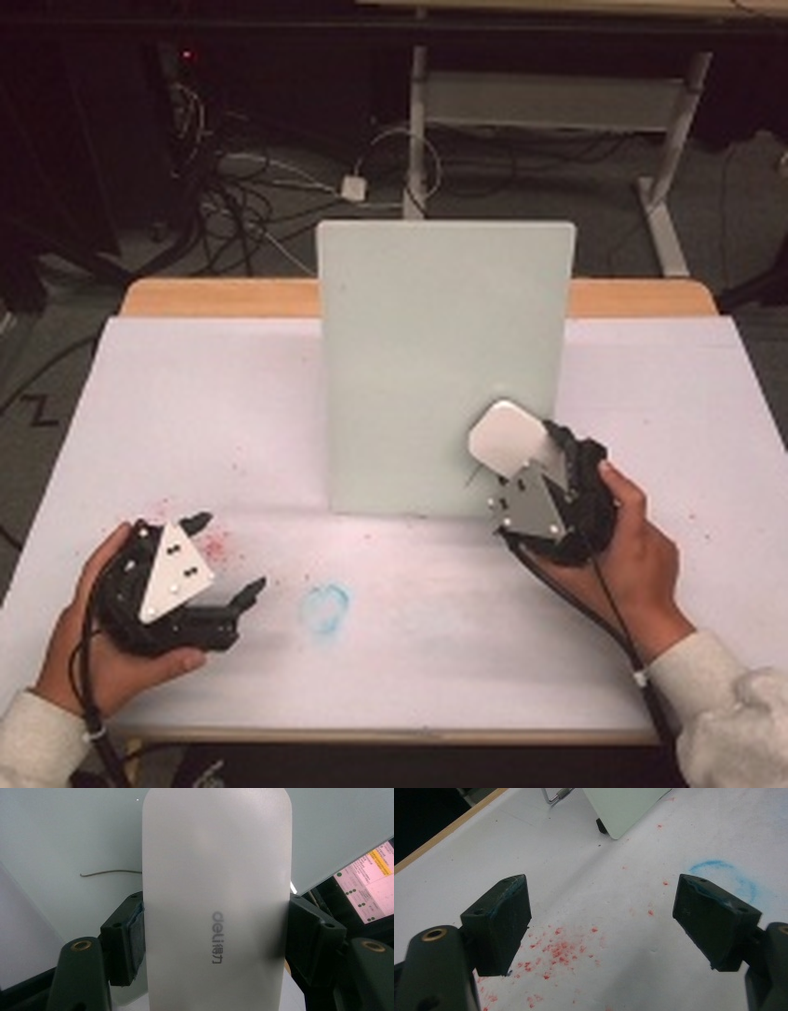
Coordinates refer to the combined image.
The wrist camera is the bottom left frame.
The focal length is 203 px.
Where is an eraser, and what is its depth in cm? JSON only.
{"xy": [215, 857], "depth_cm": 8.6}
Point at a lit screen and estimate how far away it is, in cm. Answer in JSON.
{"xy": [367, 886], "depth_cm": 128.8}
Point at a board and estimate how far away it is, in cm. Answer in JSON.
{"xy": [69, 833], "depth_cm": 11.6}
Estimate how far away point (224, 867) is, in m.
0.086
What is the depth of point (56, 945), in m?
0.120
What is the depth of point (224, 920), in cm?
8.8
